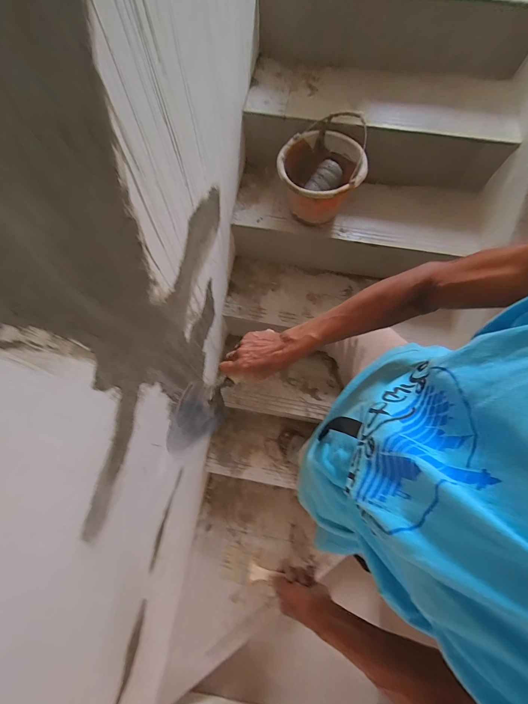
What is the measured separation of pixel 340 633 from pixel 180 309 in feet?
2.06

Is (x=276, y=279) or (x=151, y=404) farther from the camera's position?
(x=276, y=279)

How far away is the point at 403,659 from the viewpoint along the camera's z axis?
36.3cm

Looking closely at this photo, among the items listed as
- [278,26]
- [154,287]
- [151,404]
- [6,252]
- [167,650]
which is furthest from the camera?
[167,650]

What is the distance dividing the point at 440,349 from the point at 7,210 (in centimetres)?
61.5

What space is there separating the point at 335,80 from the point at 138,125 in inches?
34.75

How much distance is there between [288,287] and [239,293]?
0.19m

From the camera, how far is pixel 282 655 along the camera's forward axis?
4.337ft

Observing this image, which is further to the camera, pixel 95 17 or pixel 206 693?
pixel 206 693

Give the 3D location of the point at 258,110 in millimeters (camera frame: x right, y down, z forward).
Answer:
(-17, -739, 877)

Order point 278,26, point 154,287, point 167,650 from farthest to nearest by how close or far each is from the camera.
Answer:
point 167,650 > point 278,26 > point 154,287

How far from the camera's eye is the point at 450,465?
0.22 metres

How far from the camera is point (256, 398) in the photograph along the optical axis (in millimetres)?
1113

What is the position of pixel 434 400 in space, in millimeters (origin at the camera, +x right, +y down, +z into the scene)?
(174, 49, 292)

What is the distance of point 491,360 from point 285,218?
2.798ft

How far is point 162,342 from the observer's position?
57.0 cm

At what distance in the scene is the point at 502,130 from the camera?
2.667 feet

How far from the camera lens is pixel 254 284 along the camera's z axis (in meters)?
1.11

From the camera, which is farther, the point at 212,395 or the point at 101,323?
the point at 212,395

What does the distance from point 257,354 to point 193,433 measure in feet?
0.57

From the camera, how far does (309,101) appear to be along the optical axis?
0.90 meters

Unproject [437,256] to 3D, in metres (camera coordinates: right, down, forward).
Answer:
(0.562, -0.308, 0.928)

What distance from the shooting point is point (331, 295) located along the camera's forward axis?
1077mm
